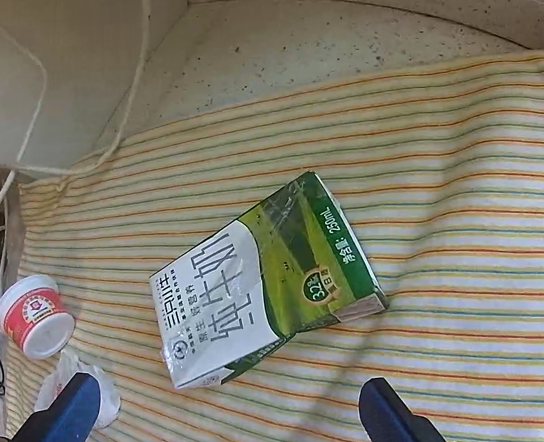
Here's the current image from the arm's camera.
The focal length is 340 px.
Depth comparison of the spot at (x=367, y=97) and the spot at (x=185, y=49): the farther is the spot at (x=185, y=49).
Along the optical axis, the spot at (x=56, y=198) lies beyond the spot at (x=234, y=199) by 0.103 meters.
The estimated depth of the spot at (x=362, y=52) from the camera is 0.227 meters.
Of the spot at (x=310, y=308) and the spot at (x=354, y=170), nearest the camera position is the spot at (x=310, y=308).
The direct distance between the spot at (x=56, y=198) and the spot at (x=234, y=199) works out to 0.236 meters.
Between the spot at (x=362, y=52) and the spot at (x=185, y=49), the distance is 0.193 meters.
